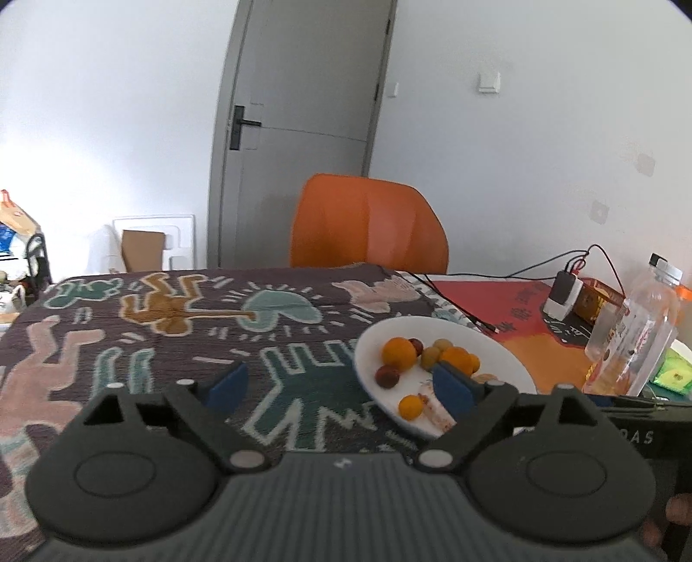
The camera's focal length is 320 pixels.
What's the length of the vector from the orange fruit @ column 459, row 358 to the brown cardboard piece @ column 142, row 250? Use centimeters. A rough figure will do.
161 centimeters
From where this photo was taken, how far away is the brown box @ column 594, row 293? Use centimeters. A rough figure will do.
58 centimeters
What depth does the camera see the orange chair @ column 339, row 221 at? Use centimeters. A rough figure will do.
83 centimeters
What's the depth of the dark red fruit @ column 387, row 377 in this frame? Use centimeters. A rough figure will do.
31 centimeters
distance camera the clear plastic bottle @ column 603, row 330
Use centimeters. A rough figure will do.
43 centimeters
